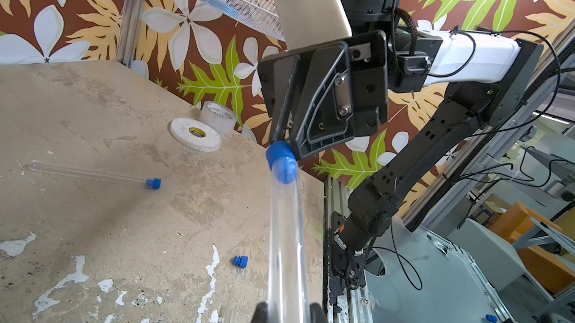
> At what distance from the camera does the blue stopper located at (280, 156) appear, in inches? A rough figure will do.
About 5 in
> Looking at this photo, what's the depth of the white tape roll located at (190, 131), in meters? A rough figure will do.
About 0.61 m
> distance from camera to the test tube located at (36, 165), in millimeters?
About 343 mm
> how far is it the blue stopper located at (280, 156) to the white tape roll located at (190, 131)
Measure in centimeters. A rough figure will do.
About 53 cm
